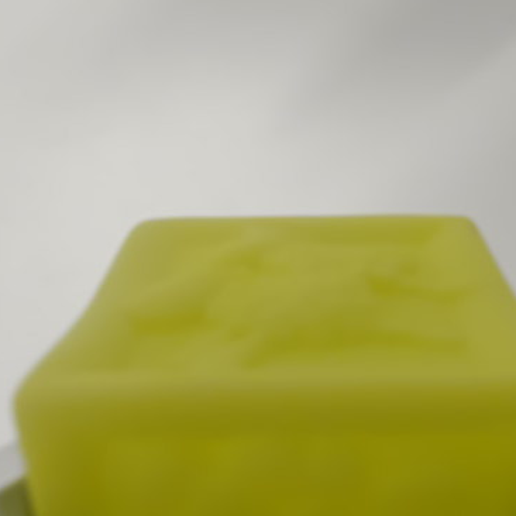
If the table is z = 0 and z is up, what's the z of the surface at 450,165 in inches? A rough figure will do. 0 inches.
